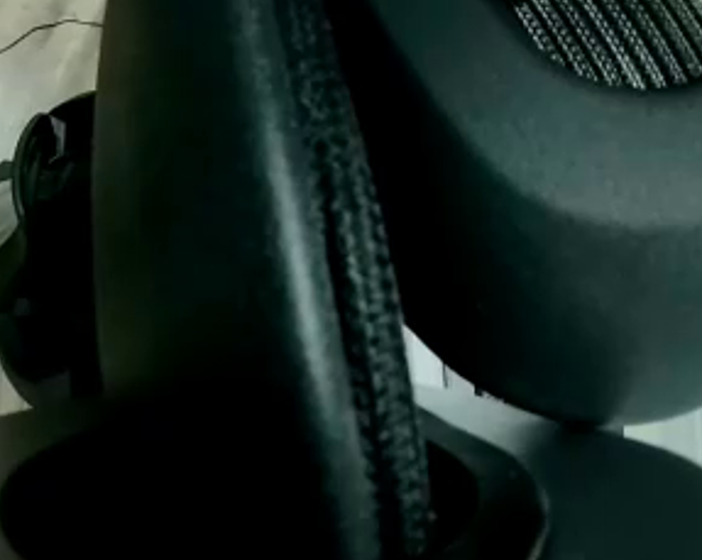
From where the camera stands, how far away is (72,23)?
0.793 meters

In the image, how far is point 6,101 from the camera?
64.5 cm

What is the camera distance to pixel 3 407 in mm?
639

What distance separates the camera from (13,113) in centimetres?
66.6

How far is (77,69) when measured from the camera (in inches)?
32.45
